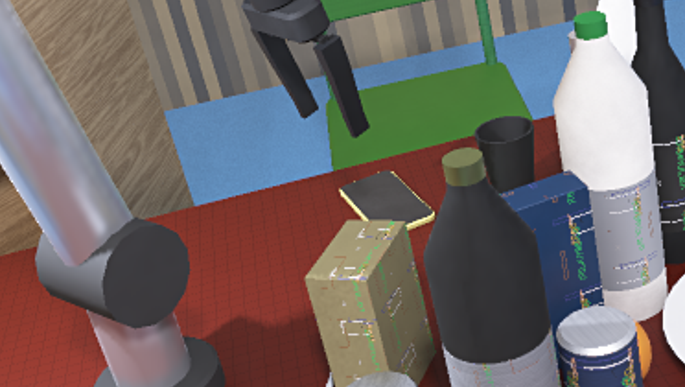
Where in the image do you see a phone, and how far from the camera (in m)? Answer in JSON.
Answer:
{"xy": [387, 199], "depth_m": 1.437}

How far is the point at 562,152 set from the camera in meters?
1.06

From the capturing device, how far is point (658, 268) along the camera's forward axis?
3.605ft

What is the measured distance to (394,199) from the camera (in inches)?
56.41

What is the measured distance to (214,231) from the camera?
4.874 feet

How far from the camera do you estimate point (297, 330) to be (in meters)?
1.24

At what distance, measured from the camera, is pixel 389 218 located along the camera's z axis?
1.39 metres

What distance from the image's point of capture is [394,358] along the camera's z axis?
1.05 metres

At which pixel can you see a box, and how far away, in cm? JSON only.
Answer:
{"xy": [371, 303], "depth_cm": 100.9}

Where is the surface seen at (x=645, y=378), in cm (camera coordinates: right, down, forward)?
(28.2, 17.3, 103.5)

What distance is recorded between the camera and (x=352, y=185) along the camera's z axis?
1.49m

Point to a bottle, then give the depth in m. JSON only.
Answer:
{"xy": [671, 129], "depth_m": 1.109}
